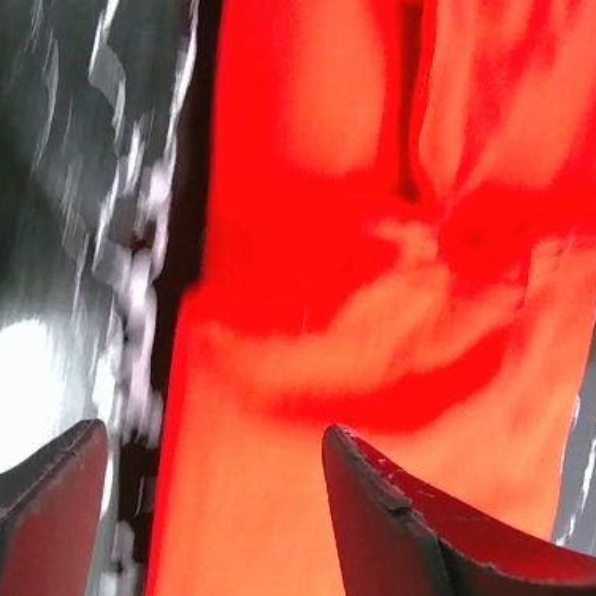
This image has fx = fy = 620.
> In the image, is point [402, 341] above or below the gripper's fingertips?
above
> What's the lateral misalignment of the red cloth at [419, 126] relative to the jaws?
0.069 m to the right
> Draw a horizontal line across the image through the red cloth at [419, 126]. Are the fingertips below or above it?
below
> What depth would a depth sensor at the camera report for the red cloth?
0.212 m
